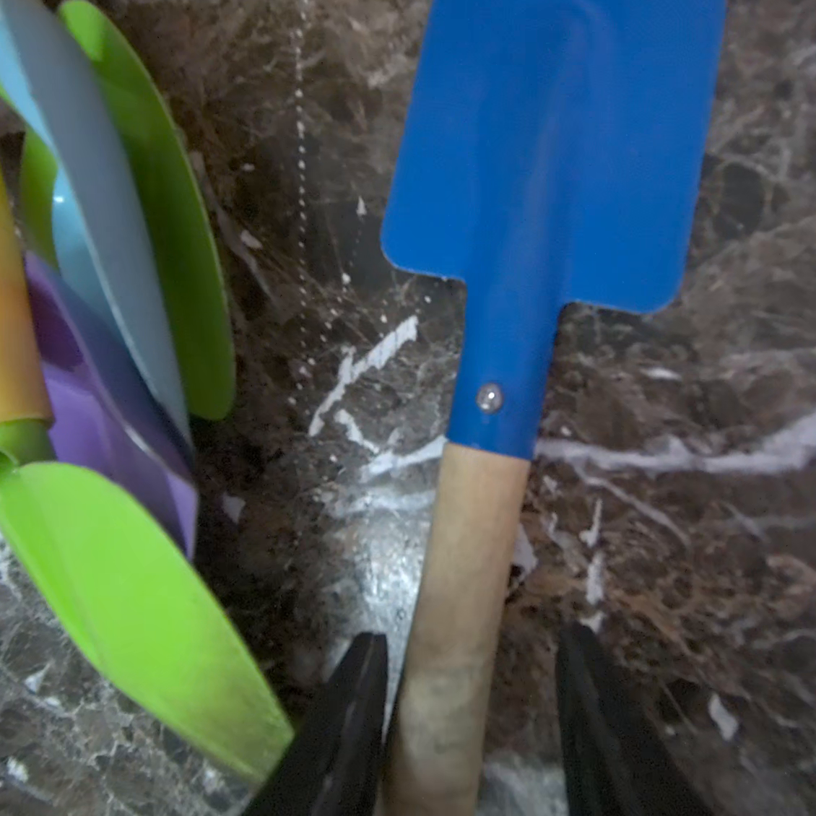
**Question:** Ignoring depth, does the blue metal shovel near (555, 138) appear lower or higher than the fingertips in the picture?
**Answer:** Higher

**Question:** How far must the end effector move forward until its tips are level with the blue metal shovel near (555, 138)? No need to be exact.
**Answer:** 4 cm

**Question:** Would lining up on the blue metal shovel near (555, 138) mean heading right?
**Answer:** Yes

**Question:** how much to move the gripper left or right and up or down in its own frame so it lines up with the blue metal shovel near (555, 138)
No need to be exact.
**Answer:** 2 cm right / 9 cm up

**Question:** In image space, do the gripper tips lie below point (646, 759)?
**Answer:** No

